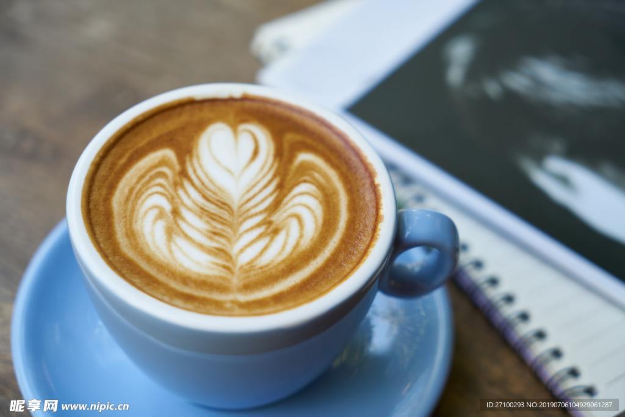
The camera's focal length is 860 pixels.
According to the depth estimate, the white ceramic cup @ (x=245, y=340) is 226 millimetres from the camera.
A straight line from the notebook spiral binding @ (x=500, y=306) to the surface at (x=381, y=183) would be 80 millimetres long.
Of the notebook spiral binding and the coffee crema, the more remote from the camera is the notebook spiral binding.
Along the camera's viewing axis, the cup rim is 225 millimetres out.
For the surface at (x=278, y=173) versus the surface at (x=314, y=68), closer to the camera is the surface at (x=278, y=173).
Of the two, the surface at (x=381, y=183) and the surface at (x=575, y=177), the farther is the surface at (x=575, y=177).
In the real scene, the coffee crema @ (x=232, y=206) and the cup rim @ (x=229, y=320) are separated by 45 millimetres, point to point.
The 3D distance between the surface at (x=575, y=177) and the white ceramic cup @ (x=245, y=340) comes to 177 millimetres.
